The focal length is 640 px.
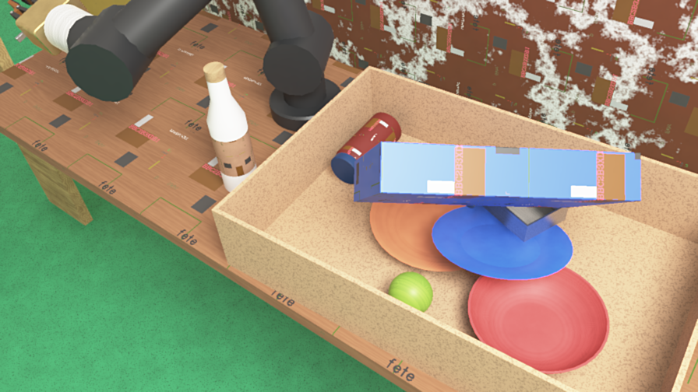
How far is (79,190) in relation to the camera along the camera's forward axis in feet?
7.206

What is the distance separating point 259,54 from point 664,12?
77.8 centimetres

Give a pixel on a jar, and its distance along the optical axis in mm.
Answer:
(363, 143), 1048 mm

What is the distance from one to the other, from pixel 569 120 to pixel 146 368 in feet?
4.015

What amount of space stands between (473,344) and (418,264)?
0.219 m

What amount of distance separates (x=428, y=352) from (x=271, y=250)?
0.244 meters

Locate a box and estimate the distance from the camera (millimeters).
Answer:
[495, 176], 713 millimeters

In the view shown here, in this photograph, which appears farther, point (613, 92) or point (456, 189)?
point (613, 92)

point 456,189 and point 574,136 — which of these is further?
point 574,136

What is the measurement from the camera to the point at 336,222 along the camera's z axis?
1.010 m

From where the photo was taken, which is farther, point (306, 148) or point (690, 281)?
point (306, 148)

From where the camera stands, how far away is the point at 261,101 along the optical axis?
1252mm

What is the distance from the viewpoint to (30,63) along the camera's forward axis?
140.0 cm

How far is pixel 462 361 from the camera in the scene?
2.453 feet

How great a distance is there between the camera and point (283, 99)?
47.01 inches

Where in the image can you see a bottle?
[228, 129]

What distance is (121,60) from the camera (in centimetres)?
93.3

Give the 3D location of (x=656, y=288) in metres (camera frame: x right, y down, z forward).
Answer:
(0.426, 0.128, 0.887)

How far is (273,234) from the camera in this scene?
99.9 cm

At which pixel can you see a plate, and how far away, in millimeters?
(498,246), 898 millimeters

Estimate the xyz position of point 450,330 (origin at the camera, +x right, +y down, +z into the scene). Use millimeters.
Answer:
(115, 153, 723)
